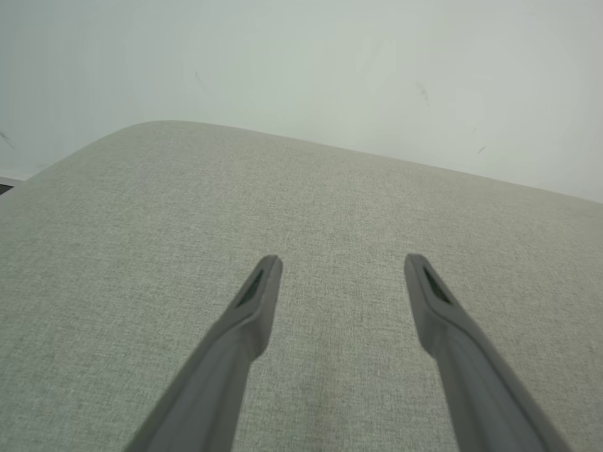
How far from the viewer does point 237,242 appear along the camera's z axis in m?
0.244

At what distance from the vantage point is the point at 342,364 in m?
0.180

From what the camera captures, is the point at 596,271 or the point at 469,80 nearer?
the point at 596,271

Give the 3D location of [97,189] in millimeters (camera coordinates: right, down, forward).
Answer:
(-185, -33, 295)

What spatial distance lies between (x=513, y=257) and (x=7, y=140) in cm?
95.3

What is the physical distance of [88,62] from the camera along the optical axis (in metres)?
0.573

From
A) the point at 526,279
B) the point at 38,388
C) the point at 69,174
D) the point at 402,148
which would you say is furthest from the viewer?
the point at 402,148

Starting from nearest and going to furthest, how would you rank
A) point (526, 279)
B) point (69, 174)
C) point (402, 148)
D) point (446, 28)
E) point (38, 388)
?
point (38, 388) < point (526, 279) < point (69, 174) < point (446, 28) < point (402, 148)

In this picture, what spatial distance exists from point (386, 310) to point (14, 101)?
82.2 centimetres

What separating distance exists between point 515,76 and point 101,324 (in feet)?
2.205

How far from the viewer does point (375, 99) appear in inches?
21.71

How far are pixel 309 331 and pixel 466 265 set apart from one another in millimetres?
139

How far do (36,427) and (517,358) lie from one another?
0.264 m

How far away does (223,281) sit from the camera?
0.711 ft

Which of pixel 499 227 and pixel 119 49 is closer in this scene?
pixel 499 227

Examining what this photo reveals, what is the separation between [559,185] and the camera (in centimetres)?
61.2

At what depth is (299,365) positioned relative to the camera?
0.178 metres

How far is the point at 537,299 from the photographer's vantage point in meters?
0.220

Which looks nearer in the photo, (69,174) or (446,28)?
(69,174)

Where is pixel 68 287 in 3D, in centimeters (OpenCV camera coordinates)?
(-14.8, 3.9, 20.9)

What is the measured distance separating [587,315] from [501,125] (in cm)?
46.3

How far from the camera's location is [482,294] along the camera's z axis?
0.715ft

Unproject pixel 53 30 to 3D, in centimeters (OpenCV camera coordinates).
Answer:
(-43.4, -34.2, 54.7)
